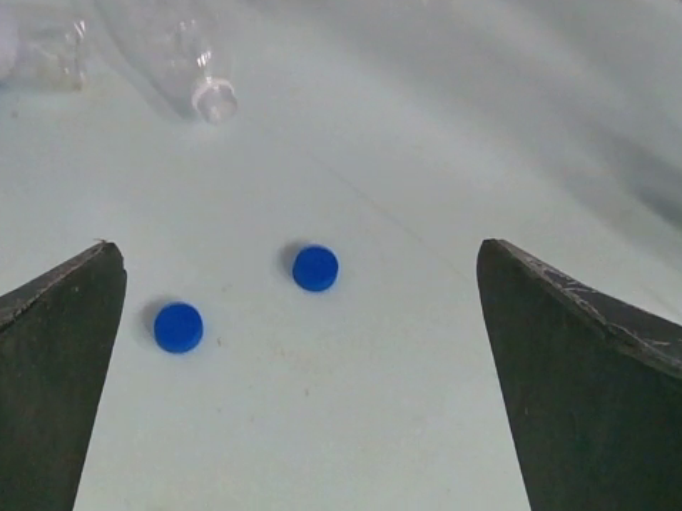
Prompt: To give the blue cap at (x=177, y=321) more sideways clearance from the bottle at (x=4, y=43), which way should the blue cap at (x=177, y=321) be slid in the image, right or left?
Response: Right

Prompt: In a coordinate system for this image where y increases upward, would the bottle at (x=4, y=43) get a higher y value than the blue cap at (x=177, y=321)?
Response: Yes

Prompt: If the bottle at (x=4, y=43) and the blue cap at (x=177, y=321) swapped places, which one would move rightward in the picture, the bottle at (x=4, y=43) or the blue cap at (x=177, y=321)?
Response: The bottle

